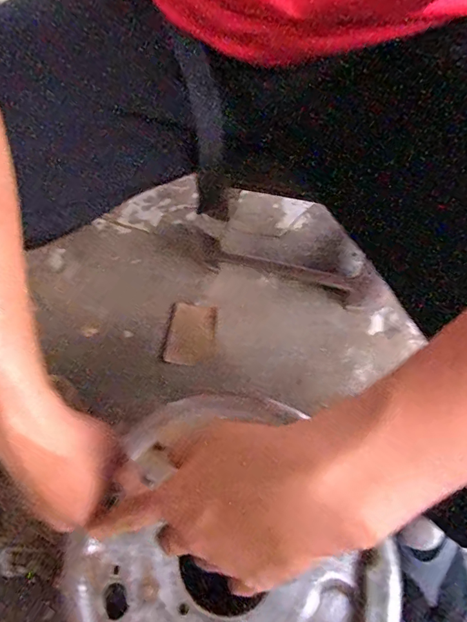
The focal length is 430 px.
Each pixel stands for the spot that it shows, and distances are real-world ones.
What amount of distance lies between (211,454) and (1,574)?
50.8cm

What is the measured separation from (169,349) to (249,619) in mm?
380

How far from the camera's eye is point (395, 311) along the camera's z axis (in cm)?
69.4

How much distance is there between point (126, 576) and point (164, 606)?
4.4cm

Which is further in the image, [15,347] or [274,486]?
[15,347]

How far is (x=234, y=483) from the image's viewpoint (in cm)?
19.7

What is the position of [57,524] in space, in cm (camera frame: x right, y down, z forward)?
(-12.1, 14.6, 28.9)

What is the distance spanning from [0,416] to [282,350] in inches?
19.55

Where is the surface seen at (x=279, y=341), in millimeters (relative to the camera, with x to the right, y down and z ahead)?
(73, 50, 694)

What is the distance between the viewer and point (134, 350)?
69.0cm

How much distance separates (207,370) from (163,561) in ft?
0.995

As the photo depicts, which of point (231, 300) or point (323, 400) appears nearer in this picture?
point (323, 400)

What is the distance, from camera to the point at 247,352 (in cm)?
68.8

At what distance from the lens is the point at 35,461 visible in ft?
0.839

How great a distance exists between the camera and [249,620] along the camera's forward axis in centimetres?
39.0

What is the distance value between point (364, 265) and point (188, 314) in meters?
0.298

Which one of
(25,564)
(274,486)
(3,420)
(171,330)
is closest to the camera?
(274,486)

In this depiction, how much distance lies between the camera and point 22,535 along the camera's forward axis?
1.832ft

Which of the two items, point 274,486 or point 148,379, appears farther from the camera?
point 148,379

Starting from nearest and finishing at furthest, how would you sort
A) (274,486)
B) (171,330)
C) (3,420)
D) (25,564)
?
(274,486) < (3,420) < (25,564) < (171,330)

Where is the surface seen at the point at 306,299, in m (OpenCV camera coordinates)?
(0.120, -0.019, 0.715)

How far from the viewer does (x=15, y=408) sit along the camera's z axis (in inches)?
9.62

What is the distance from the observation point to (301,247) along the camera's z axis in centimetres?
75.4
